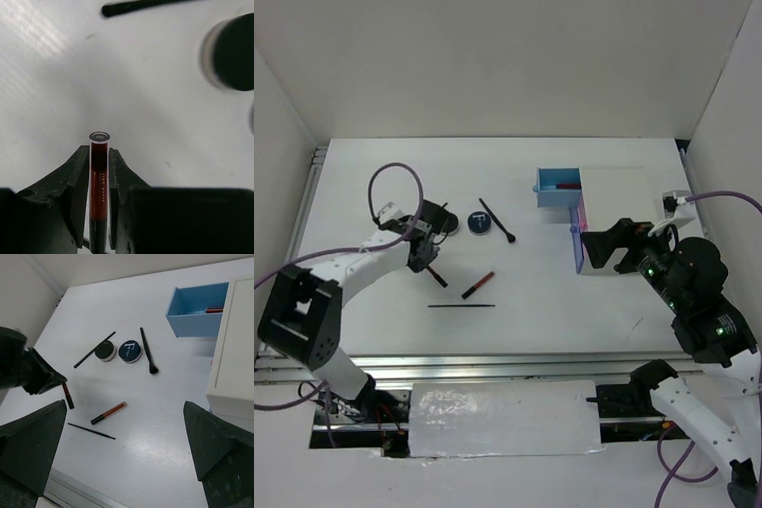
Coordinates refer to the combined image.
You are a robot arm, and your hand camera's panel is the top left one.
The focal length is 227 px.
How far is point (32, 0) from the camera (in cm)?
17.2
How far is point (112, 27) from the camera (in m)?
0.186
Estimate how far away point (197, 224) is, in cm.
3.1
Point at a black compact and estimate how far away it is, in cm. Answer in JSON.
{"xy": [243, 51], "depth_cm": 18.4}
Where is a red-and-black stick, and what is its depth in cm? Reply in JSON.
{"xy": [99, 180], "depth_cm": 14.7}
